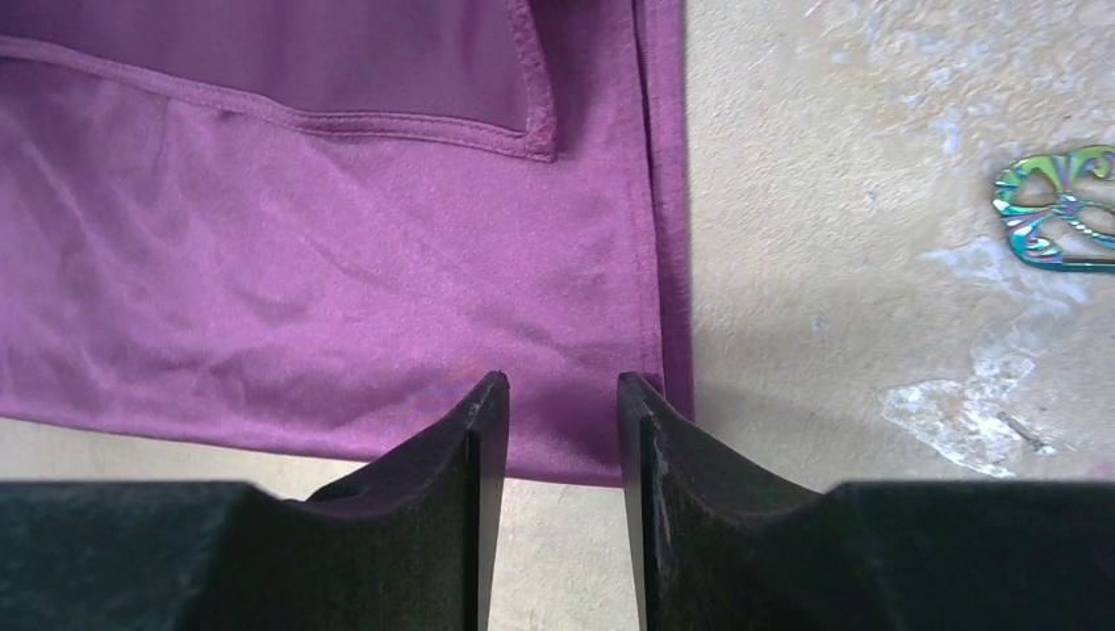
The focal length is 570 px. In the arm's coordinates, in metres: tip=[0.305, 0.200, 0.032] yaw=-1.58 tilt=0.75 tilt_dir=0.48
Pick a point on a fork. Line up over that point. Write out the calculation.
Fork: pixel (1053, 212)
Where the gripper would land: (591, 360)
Error right in the image ≈ 0.103 m
Error up in the image ≈ 0.045 m
Image right, in the arm's axes = (cos(yaw), sin(yaw)) = (cos(-1.58), sin(-1.58)) = (-0.009, -1.000)
Image up, in the arm's axes = (-sin(yaw), cos(yaw)) = (1.000, -0.009)
Move = error right × image right + error up × image up = 0.103 × (-0.009, -1.000) + 0.045 × (1.000, -0.009) = (0.044, -0.103) m
Target = tip + move = (0.305, 0.200) + (0.044, -0.103) = (0.349, 0.097) m
Distance to move = √(0.044² + (-0.103)²) = 0.112 m
Already lined up (within 0.02 m)? 0.112 ≥ 0.02, so no
